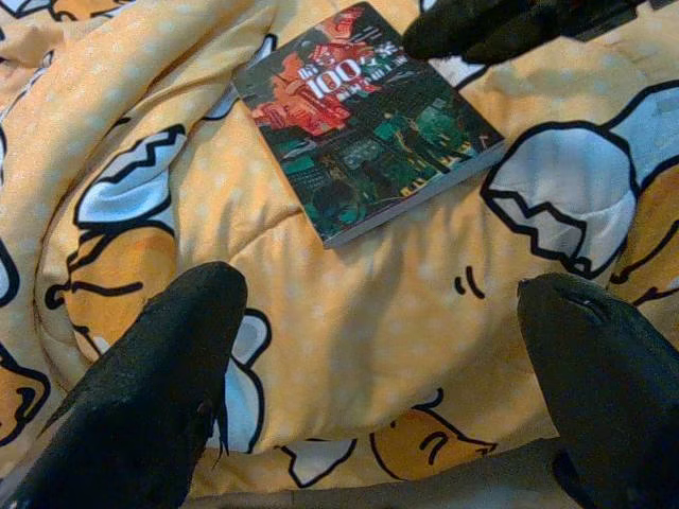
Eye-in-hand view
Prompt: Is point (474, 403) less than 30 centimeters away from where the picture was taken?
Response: No

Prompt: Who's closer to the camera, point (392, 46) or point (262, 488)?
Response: point (392, 46)

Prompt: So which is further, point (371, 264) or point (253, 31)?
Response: point (253, 31)

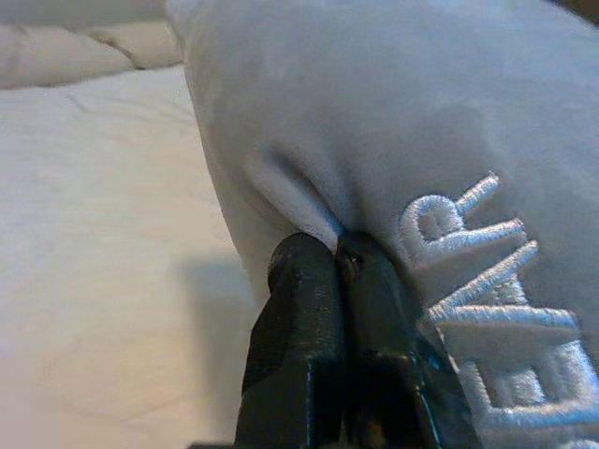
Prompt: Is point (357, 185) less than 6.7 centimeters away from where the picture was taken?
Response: No

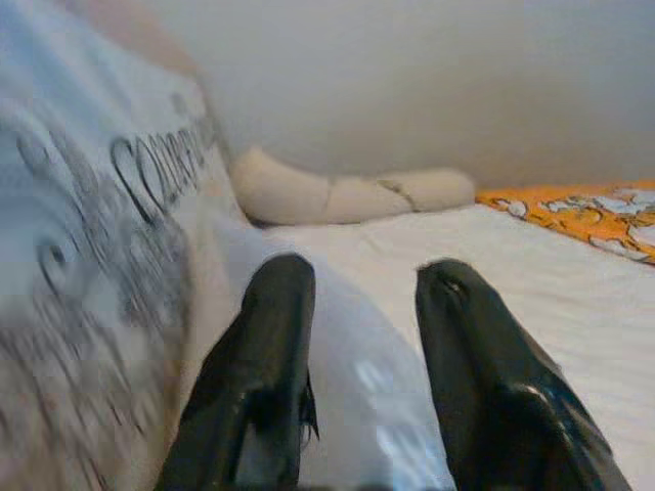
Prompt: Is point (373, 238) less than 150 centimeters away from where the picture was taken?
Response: Yes

